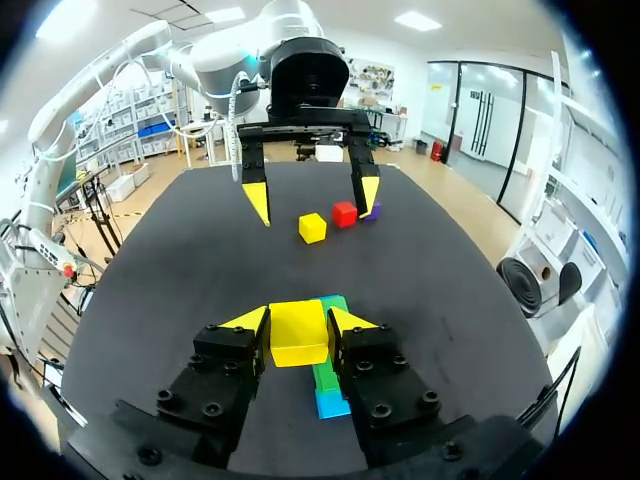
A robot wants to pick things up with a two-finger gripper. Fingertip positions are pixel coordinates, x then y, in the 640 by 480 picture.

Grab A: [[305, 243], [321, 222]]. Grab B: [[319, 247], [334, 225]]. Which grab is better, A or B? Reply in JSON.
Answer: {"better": "A", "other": "slips"}

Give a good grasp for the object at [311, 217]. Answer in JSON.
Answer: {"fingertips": [[297, 226], [328, 237]]}

